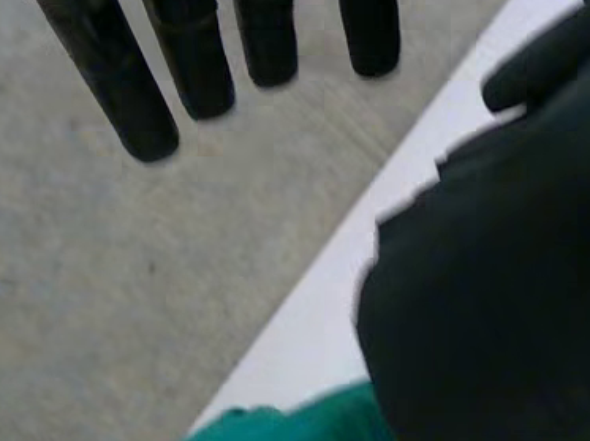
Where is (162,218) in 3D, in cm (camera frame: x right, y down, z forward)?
(-10.2, 0.0, 50.4)

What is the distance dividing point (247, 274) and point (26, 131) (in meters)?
0.192

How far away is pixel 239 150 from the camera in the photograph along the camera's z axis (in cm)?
53.1

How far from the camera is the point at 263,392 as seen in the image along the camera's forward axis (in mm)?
407

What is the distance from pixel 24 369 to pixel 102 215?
12.3 cm

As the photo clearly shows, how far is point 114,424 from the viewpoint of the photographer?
477mm

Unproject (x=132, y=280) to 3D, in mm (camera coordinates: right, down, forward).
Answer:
(-123, 47, 492)

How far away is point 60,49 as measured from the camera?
0.493 metres

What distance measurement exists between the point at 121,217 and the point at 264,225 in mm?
113

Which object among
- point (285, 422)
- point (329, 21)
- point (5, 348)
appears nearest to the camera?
point (285, 422)

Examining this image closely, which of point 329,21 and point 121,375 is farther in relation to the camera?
point 329,21

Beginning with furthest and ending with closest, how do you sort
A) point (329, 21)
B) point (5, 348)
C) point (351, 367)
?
point (329, 21) > point (5, 348) > point (351, 367)

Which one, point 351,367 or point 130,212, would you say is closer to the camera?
point 351,367

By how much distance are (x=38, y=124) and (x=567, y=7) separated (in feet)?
1.311

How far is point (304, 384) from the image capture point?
0.359 meters

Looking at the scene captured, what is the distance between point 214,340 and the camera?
0.507 meters

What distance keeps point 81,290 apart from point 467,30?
43.4cm

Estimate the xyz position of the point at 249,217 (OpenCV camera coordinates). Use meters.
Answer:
(-0.037, -0.002, 0.528)

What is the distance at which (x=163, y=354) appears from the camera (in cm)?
49.4

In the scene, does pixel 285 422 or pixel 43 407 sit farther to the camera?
pixel 43 407

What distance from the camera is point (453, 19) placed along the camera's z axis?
617 millimetres

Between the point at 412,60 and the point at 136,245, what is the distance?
0.307 metres

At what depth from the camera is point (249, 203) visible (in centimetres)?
52.9
